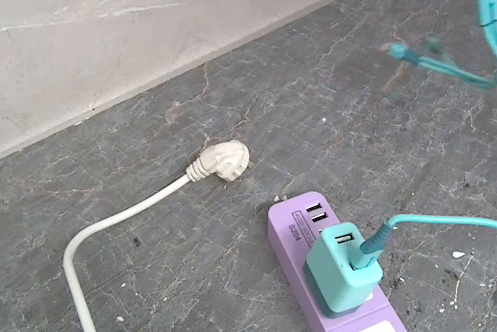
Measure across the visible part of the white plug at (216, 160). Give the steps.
Real size ≈ 4.8 cm
Opposite edges: (194, 161), (249, 160)
Size in pixels = √((249 - 194)² + (161 - 160)²) = 55 px
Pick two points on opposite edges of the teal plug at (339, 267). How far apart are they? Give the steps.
Real size ≈ 4.9 cm
Opposite edges: (322, 231), (359, 306)
Size in pixels = √((359 - 322)² + (306 - 231)²) = 84 px
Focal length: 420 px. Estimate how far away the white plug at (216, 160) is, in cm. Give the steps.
Distance from the camera = focal length · real size / size in pixels = 420 · 4.8 / 55 = 36.7 cm
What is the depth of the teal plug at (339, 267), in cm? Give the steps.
Distance from the camera = focal length · real size / size in pixels = 420 · 4.9 / 84 = 24.5 cm
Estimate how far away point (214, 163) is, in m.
0.360
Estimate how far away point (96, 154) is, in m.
0.426
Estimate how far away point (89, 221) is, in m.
0.375
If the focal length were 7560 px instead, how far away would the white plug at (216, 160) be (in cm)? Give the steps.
Distance from the camera = focal length · real size / size in pixels = 7560 · 4.8 / 55 = 659.8 cm
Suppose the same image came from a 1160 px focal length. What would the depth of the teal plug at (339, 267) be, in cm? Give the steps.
Distance from the camera = focal length · real size / size in pixels = 1160 · 4.9 / 84 = 67.7 cm
